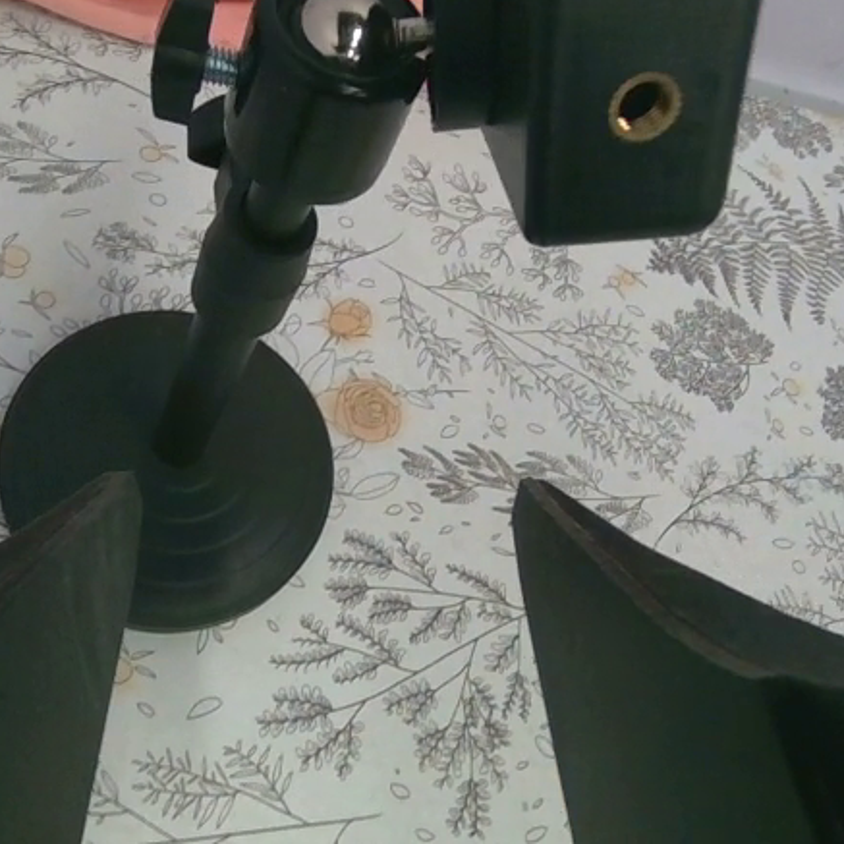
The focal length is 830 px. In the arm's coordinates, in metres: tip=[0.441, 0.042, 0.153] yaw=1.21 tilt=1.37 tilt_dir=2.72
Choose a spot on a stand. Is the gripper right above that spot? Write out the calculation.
Stand: pixel (176, 389)
Going straight down, the gripper lands at: (202, 643)
Error right in the picture ≈ -0.023 m
Error up in the picture ≈ 0.054 m
Picture right, in the arm's axes = (cos(yaw), sin(yaw)) = (cos(1.21), sin(1.21)) = (0.353, 0.936)
Picture up, in the arm's axes = (-sin(yaw), cos(yaw)) = (-0.936, 0.353)
Move = error right * picture right + error up * picture up = -0.023 * (0.353, 0.936) + 0.054 * (-0.936, 0.353) = (-0.059, -0.002) m
Goal = tip + move = (0.441, 0.042) + (-0.059, -0.002) = (0.382, 0.040) m
Length of the move = sqrt((-0.059)^2 + (-0.002)^2) = 0.059 m
Lined up (within 0.02 m)? 0.059 >= 0.02, so no
